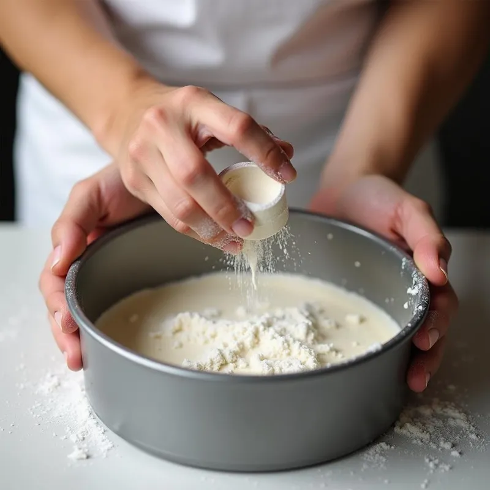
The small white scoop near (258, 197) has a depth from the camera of 72 cm.
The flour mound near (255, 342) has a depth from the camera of 76 cm.
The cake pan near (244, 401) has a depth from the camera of 65 cm.
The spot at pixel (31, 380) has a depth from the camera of 76 cm.
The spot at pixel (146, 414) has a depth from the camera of 67 cm.
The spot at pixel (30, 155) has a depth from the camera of 105 cm.
